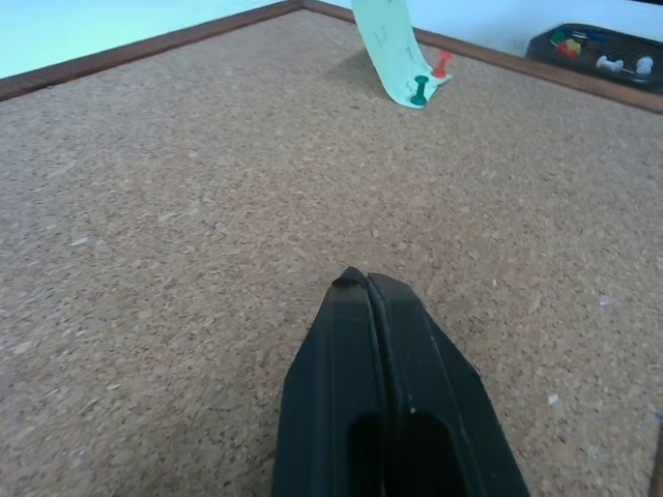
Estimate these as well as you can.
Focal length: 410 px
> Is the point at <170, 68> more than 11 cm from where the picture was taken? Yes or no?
yes
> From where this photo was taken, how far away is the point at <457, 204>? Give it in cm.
14.4 cm
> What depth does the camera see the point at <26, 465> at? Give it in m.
0.079 m
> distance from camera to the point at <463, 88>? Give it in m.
0.212 m
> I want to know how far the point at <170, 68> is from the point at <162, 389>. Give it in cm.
18.2 cm
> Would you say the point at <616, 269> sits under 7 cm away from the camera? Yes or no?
no
